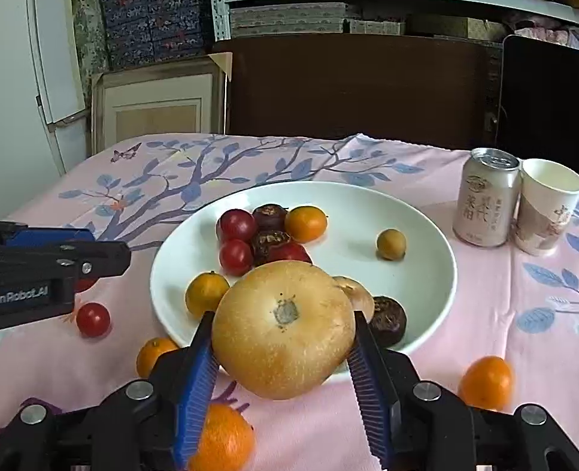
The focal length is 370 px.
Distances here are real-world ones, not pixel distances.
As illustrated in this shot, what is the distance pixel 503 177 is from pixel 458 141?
2.678ft

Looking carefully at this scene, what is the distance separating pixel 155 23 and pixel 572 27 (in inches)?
60.10

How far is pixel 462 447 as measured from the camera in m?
0.057

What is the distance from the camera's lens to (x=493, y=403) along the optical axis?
0.632 ft

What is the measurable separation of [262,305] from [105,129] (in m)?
1.514

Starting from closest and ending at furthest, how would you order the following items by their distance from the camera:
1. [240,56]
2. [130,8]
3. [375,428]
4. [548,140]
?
1. [375,428]
2. [548,140]
3. [240,56]
4. [130,8]

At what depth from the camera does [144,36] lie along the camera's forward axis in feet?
4.195

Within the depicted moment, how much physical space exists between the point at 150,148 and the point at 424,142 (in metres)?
0.810

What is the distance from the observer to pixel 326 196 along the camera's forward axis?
405 millimetres

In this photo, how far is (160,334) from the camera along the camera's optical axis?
0.923 ft

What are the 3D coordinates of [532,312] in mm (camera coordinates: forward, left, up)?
(264, -210, -67)

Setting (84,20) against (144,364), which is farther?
(84,20)

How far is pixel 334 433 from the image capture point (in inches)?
8.18

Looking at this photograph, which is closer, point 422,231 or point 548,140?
point 422,231

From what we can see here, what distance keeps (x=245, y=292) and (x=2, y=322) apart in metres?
0.079

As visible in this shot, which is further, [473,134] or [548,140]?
[473,134]

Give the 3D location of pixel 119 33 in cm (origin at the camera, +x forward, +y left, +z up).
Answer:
(129.9, 73.3, 86.8)

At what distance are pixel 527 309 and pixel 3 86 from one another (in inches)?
61.72

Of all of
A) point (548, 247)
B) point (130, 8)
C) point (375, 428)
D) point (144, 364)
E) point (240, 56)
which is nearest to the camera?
point (375, 428)

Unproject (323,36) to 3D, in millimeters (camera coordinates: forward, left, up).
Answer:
(1020, -107, 614)

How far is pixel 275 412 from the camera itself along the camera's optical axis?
222mm

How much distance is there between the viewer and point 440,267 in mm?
290

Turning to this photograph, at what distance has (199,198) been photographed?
1.561ft
